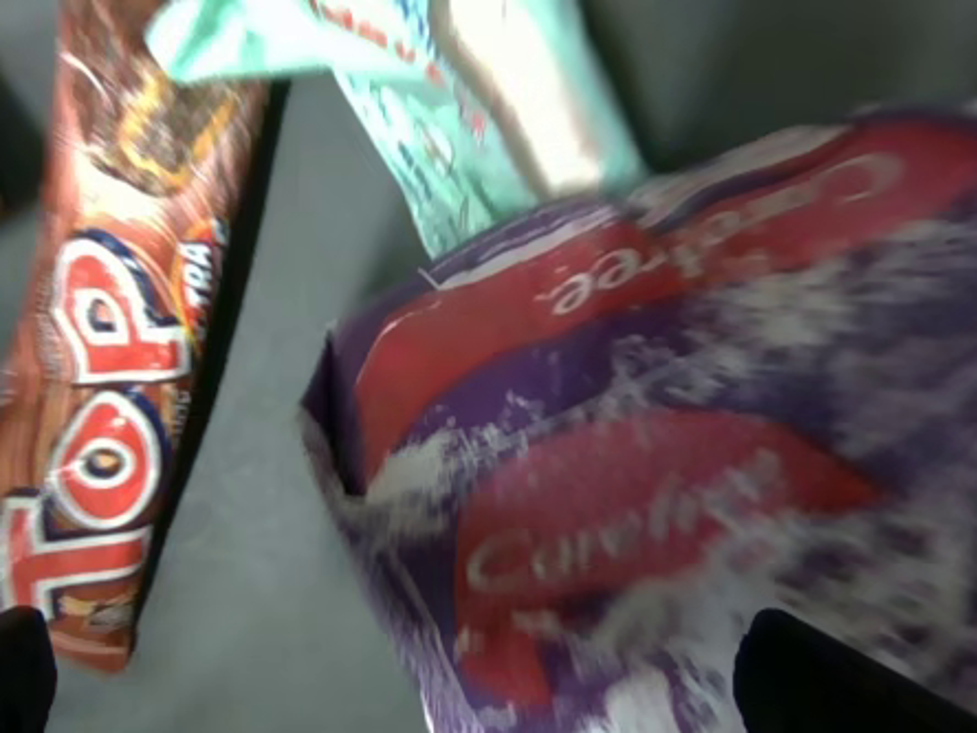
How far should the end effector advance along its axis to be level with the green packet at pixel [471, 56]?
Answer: Roughly 82 mm
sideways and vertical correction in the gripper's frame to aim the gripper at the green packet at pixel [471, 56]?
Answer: 16 mm to the right, 71 mm up
